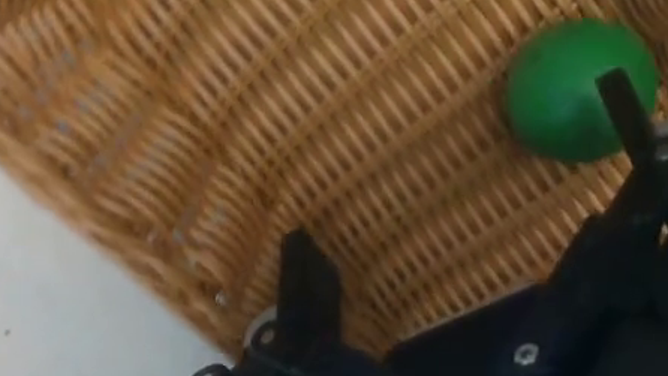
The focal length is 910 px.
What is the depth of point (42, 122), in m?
0.260
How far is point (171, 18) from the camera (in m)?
0.279
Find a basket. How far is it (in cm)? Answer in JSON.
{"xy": [208, 87], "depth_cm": 29.1}
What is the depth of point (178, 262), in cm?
27.7
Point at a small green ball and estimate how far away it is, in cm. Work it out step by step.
Location: (557, 113)
Edges: (568, 160), (596, 19)
Size in the image = sqrt((596 - 568)**2 + (160 - 19)**2) = 144 px
Real size ~ 4.0 cm
Depth = focal length * real size / size in the image = 910 * 4.0 / 144 = 25.3 cm
